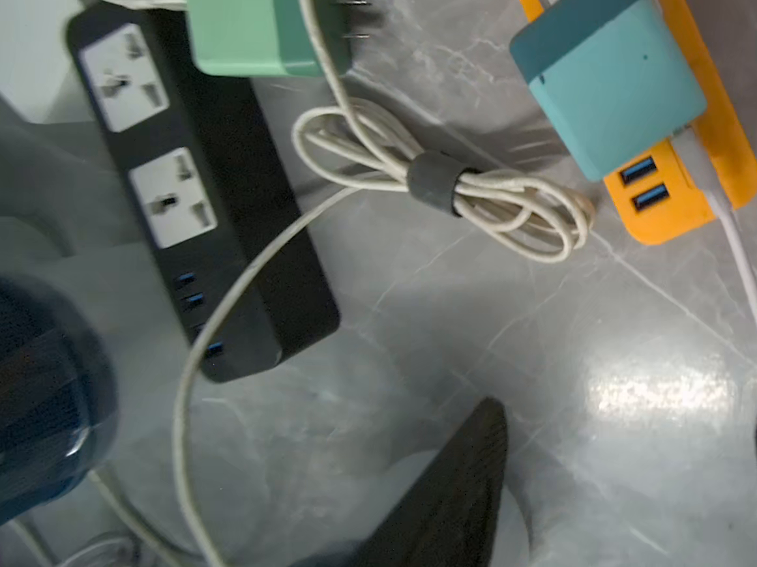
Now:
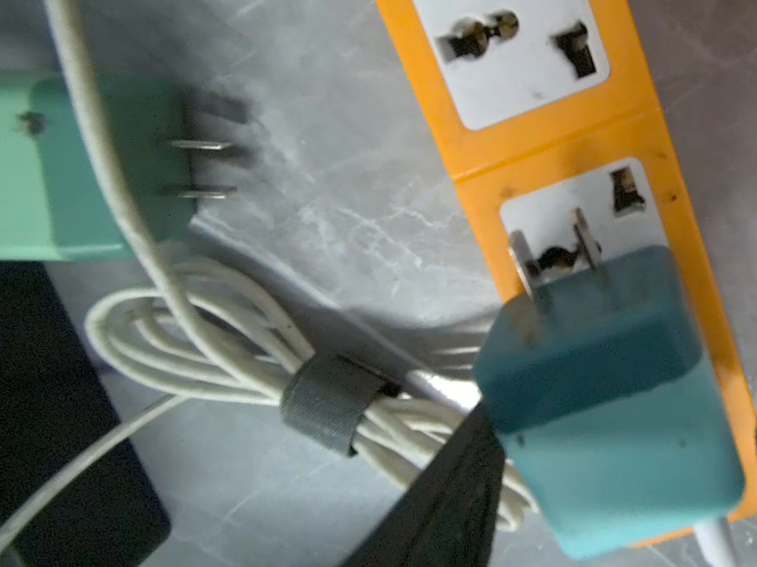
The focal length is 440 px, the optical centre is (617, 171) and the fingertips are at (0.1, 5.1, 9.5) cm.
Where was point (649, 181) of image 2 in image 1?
out of view
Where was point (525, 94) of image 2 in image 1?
out of view
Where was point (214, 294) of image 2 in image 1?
[363, 113]
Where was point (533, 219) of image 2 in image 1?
out of view
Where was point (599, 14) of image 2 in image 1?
out of view
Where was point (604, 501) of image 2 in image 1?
[601, 113]
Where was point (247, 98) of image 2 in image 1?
out of view
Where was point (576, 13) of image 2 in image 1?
out of view
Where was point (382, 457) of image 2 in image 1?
[474, 209]
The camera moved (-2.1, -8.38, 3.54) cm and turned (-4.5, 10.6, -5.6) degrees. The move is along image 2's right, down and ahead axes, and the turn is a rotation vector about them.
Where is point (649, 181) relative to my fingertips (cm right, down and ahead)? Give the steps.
Same point in image 1: out of view, so can't triangulate
Depth: about 9.6 cm
Right of the camera = (x - centre x) * depth / focal length = (649 - 617) * 9.6 / 440 = 0.7 cm
Down from the camera = (y - centre y) * depth / focal length = (181 - 171) * 9.6 / 440 = 0.2 cm
Offset = (right, down, depth) - fingertips = (0.7, 0.2, 9.6) - (0.1, 5.1, 9.5) = (0.6, -4.9, 0.1) cm
Between the fingers? no
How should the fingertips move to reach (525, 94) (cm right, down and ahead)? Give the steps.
Same point in image 1: out of view, so can't triangulate
Depth: about 9.3 cm
Right of the camera = (x - centre x) * depth / focal length = (525 - 617) * 9.3 / 440 = -1.9 cm
Down from the camera = (y - centre y) * depth / focal length = (94 - 171) * 9.3 / 440 = -1.6 cm
Offset = (right, down, depth) - fingertips = (-1.9, -1.6, 9.3) - (0.1, 5.1, 9.5) = (-2.0, -6.7, -0.2) cm
Between the fingers? no
